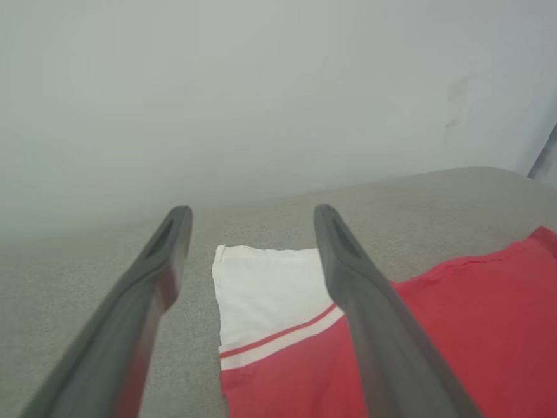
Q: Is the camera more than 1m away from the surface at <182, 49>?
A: no
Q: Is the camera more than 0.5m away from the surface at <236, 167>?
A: yes
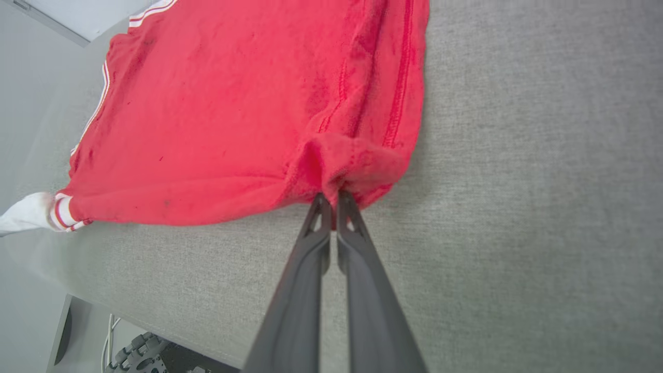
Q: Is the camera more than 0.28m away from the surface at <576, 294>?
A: no
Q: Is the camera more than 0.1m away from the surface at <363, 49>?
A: yes
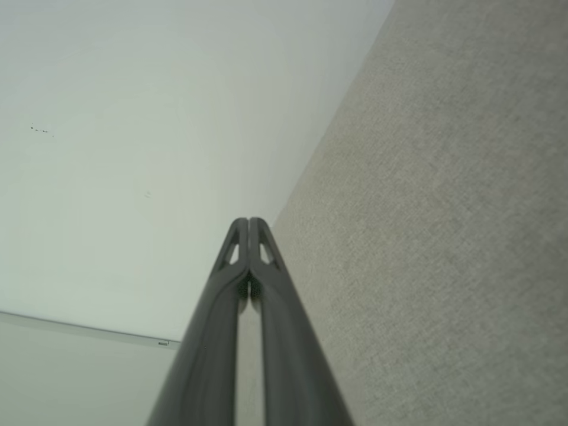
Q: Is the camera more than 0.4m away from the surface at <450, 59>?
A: no
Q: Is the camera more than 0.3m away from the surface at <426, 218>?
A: no
